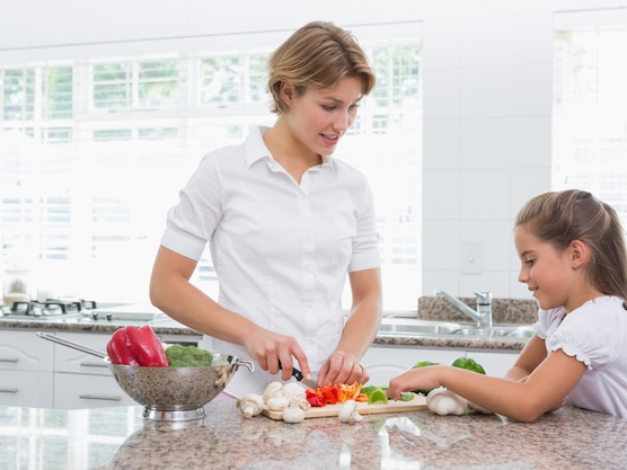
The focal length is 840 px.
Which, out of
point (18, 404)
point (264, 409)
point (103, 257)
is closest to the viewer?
point (264, 409)

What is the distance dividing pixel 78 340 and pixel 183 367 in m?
2.13

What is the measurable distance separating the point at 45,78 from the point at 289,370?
321 centimetres

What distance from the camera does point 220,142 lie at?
156 inches

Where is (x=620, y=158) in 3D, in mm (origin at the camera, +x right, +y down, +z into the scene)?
(1275, -318, 3459)

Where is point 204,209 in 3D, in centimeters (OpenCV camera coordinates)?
(-23, -5, 175)

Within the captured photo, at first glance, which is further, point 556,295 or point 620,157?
point 620,157

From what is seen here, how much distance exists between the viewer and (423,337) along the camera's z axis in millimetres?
2946

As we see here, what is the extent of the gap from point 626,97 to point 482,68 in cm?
60

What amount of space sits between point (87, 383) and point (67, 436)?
2087 millimetres

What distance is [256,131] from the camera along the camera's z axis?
183cm

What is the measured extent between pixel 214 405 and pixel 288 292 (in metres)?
0.32

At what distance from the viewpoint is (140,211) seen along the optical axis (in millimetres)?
4051

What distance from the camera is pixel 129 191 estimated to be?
407 centimetres

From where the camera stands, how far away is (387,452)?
123 centimetres

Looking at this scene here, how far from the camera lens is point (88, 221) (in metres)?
4.15

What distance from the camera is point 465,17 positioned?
3500 mm

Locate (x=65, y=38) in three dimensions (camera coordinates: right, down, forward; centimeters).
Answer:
(-120, -95, 407)

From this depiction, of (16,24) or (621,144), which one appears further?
(16,24)

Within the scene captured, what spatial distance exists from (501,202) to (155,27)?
180cm

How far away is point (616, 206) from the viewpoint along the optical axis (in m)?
3.46

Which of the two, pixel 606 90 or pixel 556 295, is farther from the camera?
pixel 606 90

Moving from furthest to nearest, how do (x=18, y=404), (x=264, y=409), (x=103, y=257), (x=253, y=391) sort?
(x=103, y=257), (x=18, y=404), (x=253, y=391), (x=264, y=409)
